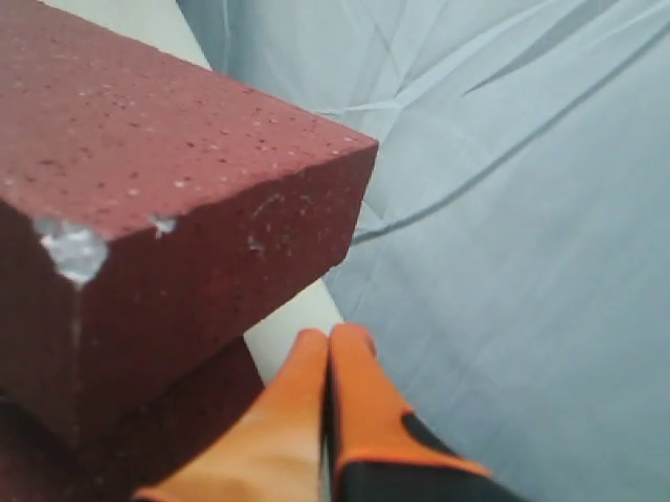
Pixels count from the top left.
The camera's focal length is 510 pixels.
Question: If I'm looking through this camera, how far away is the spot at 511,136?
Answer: 26.0 centimeters.

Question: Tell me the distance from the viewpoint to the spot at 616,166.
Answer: 22.0 centimeters.

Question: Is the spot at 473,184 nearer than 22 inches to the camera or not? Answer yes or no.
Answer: Yes.

